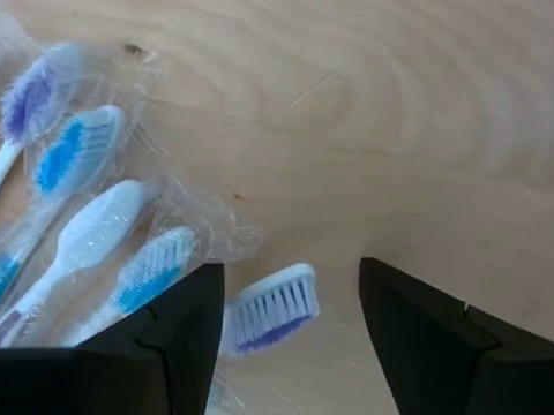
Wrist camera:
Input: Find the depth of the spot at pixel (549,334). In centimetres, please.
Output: 10.6 cm.
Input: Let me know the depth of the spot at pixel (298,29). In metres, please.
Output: 0.096 m.
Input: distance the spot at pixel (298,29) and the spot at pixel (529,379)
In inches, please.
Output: 3.4 in.
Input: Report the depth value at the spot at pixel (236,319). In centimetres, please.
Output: 11.0 cm.
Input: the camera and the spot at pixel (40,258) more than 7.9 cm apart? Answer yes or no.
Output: Yes.
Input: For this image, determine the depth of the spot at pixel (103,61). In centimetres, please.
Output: 10.4 cm.
